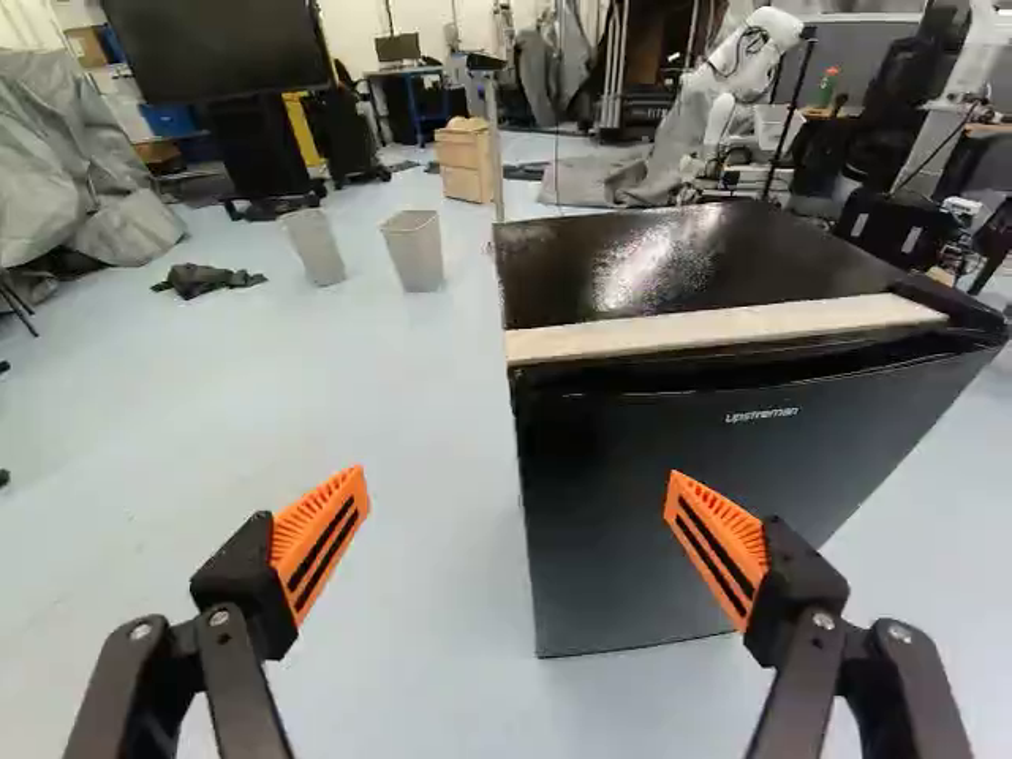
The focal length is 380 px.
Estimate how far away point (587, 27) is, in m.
6.702
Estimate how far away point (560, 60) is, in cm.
662.9
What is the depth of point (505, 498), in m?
1.122
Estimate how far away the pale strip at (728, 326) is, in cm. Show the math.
Actual size ~ 42.5 cm
Endpoints: (504, 348), (931, 308)
Apparent size = sqrt((931 - 504)**2 + (348 - 308)**2) = 429 px
Depth = focal length * actual size / apparent size = 380 * 42.5 / 429 = 37.6 cm
